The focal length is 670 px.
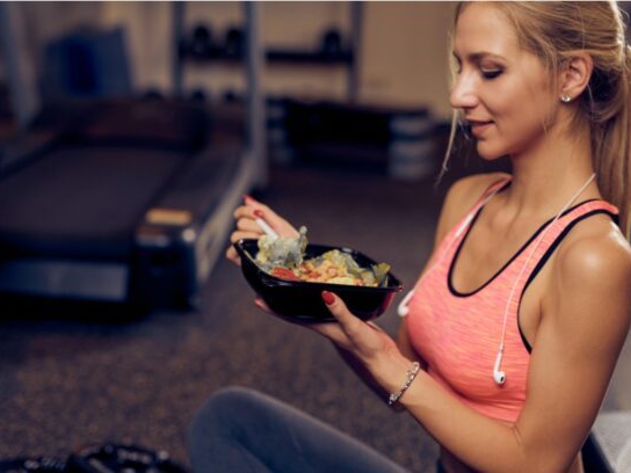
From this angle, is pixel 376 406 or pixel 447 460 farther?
pixel 376 406

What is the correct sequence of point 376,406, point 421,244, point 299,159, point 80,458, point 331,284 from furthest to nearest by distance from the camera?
1. point 299,159
2. point 421,244
3. point 376,406
4. point 80,458
5. point 331,284

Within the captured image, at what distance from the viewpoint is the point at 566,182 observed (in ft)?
3.00

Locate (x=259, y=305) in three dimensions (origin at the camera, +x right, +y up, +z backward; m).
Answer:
(-0.07, -0.09, -0.89)

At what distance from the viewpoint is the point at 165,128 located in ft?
11.0

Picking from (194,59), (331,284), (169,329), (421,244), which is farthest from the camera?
(194,59)

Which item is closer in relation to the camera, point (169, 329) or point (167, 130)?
point (169, 329)

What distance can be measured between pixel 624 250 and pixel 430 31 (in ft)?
14.9

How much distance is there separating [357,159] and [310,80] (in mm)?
1165

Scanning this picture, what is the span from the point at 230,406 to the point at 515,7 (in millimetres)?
738

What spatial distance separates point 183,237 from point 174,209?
0.17 m

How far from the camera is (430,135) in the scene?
16.1 feet

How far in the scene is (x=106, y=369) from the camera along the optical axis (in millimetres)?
2140

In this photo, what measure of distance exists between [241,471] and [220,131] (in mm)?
2628

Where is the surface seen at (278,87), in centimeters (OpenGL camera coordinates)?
(-29, 119, -538)

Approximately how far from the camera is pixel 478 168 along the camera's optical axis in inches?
117

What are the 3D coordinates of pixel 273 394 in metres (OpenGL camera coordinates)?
(-0.13, -0.48, -2.05)

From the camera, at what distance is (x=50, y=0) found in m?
4.36

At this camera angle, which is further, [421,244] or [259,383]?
[421,244]

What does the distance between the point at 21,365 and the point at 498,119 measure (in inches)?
71.5

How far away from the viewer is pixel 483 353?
0.90m

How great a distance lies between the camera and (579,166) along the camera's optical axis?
92 cm

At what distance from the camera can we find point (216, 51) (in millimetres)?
4736
